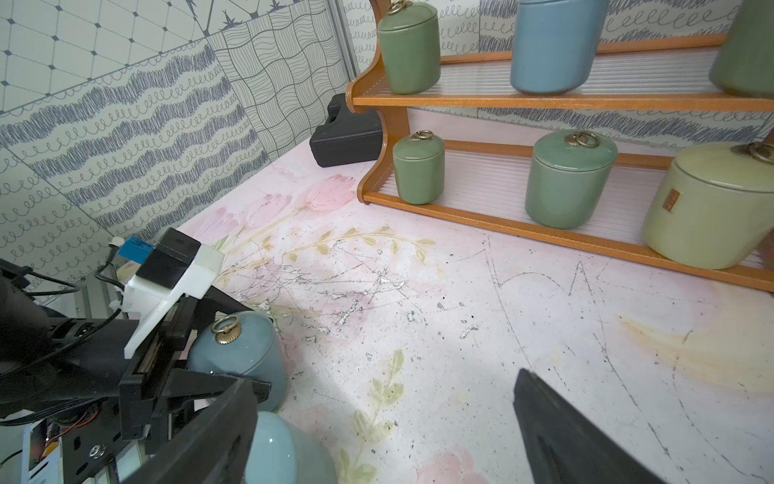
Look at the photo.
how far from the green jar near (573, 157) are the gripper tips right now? The separation between the fingertips and the green jar near (573, 157) measures 30.7 cm.
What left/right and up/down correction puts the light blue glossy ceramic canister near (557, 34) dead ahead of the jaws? Lining up the fingers on the light blue glossy ceramic canister near (557, 34) means moving them 15.3 cm right and 13.0 cm up.
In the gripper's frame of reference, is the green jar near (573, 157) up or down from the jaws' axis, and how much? In the end effector's frame, the vertical correction needed to align with the green jar near (573, 157) is 3.0 cm up.
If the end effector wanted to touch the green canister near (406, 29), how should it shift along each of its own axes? To touch the green canister near (406, 29), the robot must shift its gripper 2.4 cm right, 14.7 cm up and 31.5 cm forward.
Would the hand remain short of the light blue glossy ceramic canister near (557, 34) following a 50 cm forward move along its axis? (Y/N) N.
